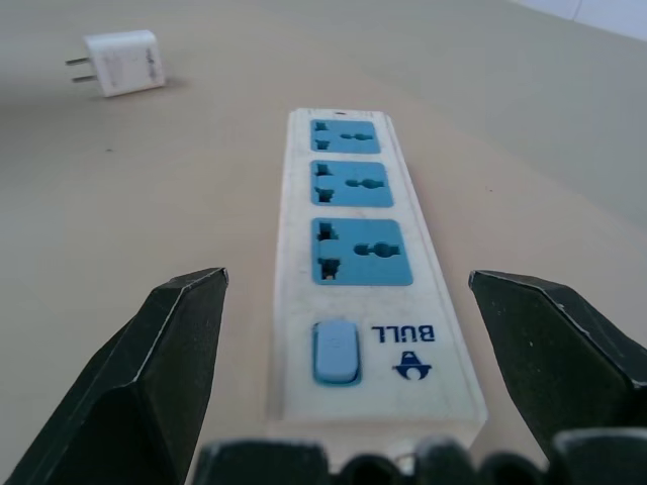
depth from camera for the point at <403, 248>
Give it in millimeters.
138 millimeters
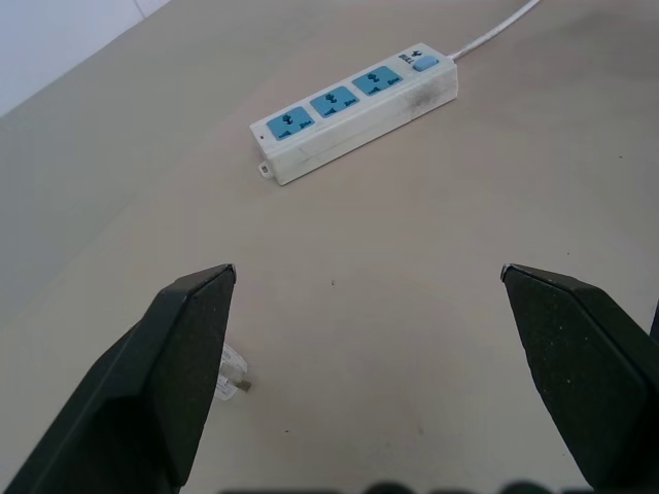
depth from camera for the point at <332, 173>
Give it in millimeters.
332 millimeters
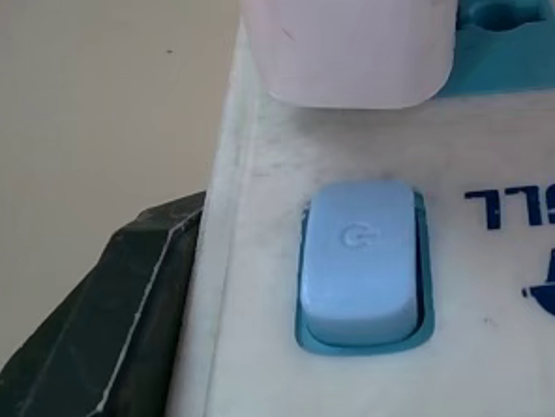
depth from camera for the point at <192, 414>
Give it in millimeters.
66 millimeters
